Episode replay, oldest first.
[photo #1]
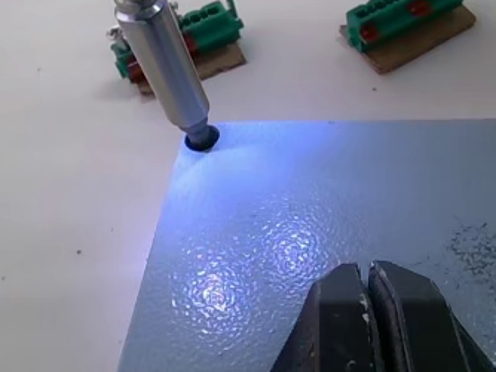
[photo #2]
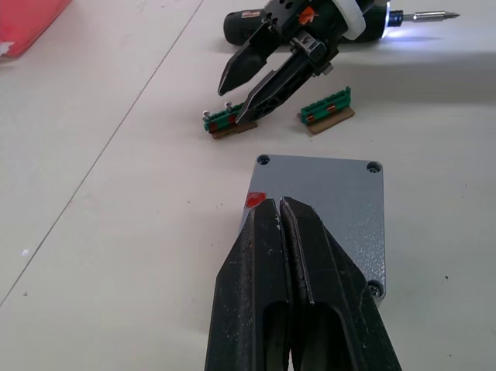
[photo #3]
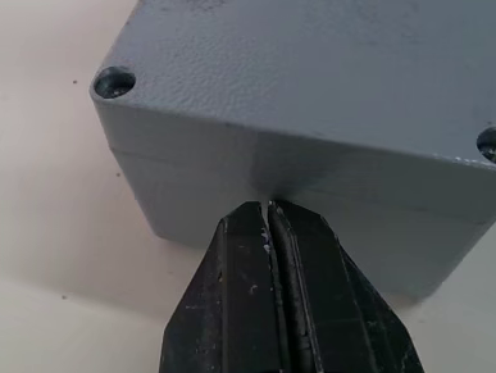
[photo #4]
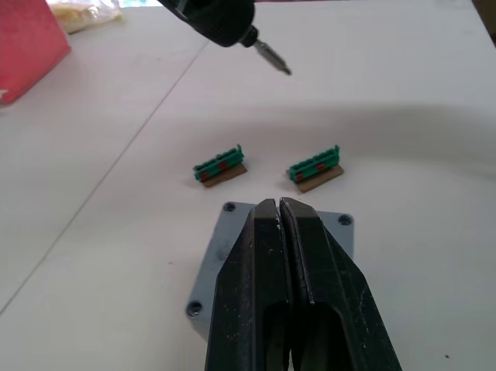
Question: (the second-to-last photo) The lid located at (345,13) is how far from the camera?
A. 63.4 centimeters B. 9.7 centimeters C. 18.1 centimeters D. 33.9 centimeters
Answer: B.

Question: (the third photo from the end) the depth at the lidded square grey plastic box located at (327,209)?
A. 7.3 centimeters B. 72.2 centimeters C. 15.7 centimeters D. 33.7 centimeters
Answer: C.

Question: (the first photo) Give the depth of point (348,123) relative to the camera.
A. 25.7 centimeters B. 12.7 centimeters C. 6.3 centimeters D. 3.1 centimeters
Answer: B.

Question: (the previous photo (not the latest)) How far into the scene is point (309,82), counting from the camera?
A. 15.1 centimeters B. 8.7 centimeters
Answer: B.

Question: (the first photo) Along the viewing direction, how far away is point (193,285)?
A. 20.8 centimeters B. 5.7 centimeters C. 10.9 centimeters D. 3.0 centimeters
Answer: C.

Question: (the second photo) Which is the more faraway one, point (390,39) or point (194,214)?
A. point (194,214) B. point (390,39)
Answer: B.

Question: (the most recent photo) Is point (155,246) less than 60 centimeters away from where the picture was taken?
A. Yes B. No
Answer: A.

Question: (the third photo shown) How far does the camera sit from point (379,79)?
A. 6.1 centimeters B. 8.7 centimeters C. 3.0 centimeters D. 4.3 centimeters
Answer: B.

